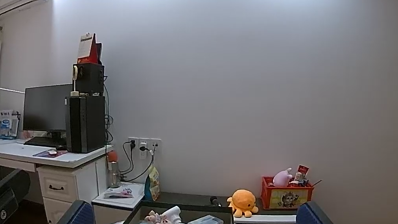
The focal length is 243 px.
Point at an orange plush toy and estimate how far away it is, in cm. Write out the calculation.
Pixel: (243, 201)
Opposite edges: (238, 189), (246, 217)
Span in the image = √((246 − 238)² + (217 − 189)²) = 29 px
Actual span ≈ 17.3 cm
Distance = focal length × actual span / span in the image = 243 × 17.3 / 29 = 145.0 cm
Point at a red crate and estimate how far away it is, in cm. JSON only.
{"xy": [287, 197], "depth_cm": 142.8}
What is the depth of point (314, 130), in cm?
156.5
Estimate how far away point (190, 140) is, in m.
1.678
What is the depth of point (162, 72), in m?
1.649
